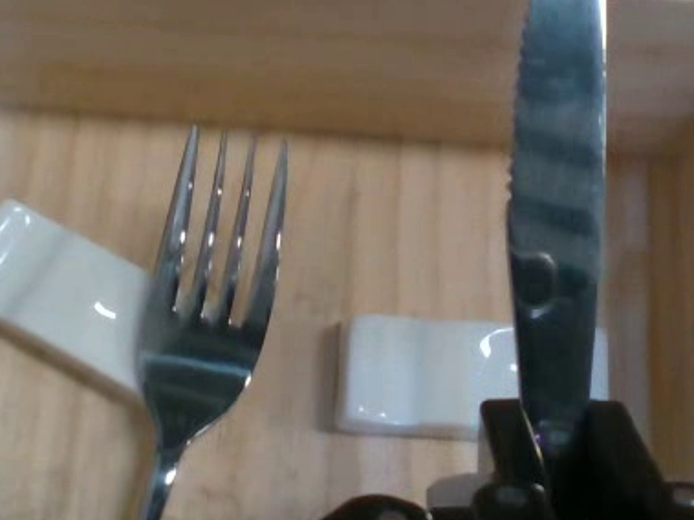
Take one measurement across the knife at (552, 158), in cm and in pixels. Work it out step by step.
Actual span ≈ 1.3 cm
Endpoints: (514, 156), (603, 161)
Span in the image = √((603 − 514)² + (161 − 156)²) = 89 px
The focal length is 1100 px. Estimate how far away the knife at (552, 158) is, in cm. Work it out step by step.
Distance = focal length × actual span / span in the image = 1100 × 1.3 / 89 = 16.1 cm
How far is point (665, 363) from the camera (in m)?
0.321
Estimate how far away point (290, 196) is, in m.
0.337
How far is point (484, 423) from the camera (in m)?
0.175
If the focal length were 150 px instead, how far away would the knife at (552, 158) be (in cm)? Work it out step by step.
Distance = focal length × actual span / span in the image = 150 × 1.3 / 89 = 2.2 cm
